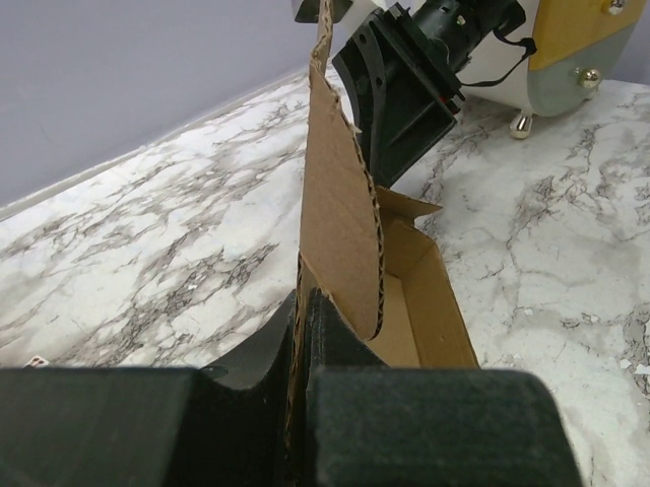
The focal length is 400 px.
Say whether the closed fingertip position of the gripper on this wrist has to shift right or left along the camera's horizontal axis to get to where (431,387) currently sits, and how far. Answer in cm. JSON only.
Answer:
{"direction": "right", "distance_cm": 1.6}

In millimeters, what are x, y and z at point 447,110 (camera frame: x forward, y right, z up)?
(294, 88, 103)

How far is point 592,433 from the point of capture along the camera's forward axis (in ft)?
0.79

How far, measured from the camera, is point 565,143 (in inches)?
18.84

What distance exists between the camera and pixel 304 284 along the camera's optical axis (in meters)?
0.13

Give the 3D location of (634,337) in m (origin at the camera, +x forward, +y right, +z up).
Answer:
(0.283, 0.220, -0.064)

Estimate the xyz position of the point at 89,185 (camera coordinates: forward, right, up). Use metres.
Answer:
(0.538, -0.325, 0.087)

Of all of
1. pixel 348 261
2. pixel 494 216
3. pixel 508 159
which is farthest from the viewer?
pixel 508 159

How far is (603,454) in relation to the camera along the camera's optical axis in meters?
0.23

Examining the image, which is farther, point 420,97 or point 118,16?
point 118,16

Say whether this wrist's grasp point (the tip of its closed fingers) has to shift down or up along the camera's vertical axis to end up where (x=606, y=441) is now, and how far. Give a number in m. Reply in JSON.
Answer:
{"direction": "down", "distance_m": 0.097}

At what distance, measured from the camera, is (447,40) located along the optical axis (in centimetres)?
30.0

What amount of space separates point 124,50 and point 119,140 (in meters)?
0.13

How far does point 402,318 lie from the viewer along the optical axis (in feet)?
1.00

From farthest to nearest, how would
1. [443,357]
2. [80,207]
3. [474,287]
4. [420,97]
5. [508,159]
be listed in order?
[80,207] → [508,159] → [474,287] → [420,97] → [443,357]

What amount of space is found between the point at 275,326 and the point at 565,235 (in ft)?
1.15

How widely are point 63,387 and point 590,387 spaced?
31.1 cm

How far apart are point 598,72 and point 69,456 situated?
59.9 cm

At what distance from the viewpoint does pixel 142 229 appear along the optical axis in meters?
0.45

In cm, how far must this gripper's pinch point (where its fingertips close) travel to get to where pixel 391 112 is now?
19.8

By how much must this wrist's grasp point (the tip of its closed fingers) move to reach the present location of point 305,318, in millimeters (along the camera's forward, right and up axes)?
(-38, 1, -1)

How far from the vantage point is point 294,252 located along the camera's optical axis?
0.39 meters

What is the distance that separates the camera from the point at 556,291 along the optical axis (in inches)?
12.61

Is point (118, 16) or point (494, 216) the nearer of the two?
point (494, 216)

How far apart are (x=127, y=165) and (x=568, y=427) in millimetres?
588

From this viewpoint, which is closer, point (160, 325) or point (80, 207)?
point (160, 325)

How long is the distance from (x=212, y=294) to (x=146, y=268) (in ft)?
0.29
